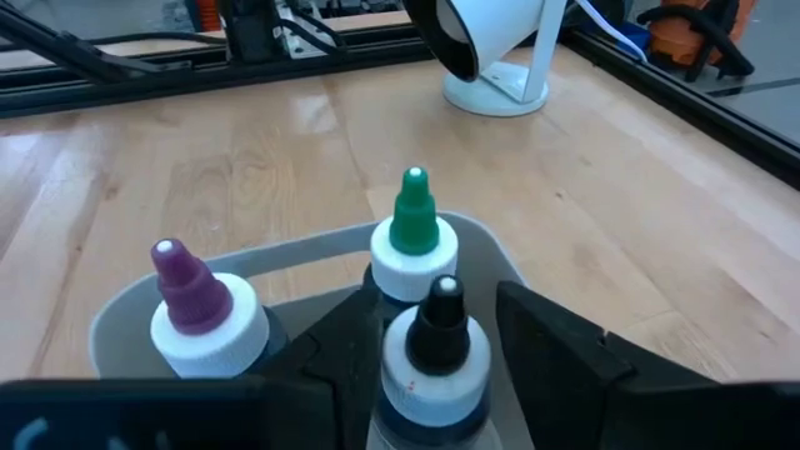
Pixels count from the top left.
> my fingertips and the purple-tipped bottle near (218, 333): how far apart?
Approx. 5.7 centimetres.
